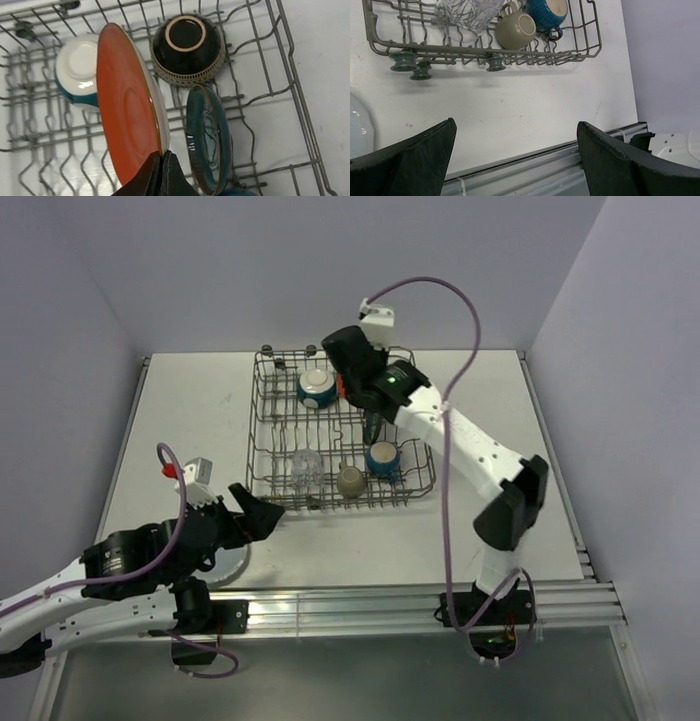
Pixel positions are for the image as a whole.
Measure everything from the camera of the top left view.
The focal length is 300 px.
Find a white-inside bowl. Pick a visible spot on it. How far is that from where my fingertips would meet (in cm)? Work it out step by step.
Where the fingertips would meet: pixel (162, 160), depth ~ 14.9 cm
White-inside bowl: pixel (79, 65), depth ~ 39.9 cm
Ahead = object depth - fingertip depth = 39.9 - 14.9 = 25.0 cm
Right of the fingertips ~ -12.0 cm
Down from the fingertips ~ -9.6 cm
Distance = sqrt(ahead**2 + right**2 + down**2) = sqrt(25.0**2 + (-12.0)**2 + (-9.6)**2) = 29.3 cm
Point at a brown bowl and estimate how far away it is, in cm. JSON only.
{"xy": [186, 45], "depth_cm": 39.5}
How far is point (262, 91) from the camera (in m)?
0.447
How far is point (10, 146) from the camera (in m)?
0.458
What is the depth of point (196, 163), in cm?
40.9
